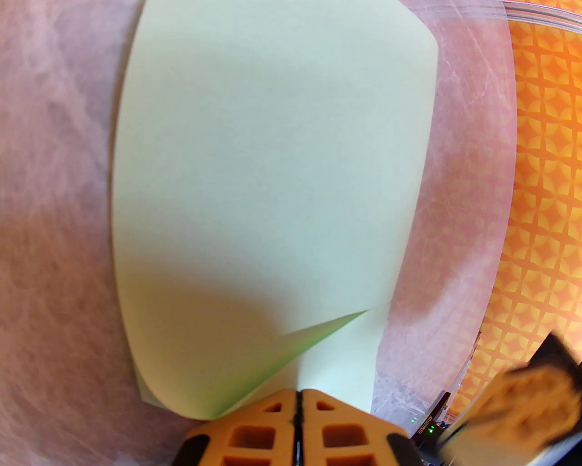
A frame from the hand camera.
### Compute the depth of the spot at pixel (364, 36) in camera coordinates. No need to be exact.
3 inches

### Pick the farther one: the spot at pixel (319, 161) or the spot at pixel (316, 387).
The spot at pixel (316, 387)

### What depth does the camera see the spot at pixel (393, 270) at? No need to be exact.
5 inches

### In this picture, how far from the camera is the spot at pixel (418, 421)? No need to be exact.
13 inches

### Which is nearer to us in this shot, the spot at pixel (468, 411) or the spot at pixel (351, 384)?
The spot at pixel (468, 411)

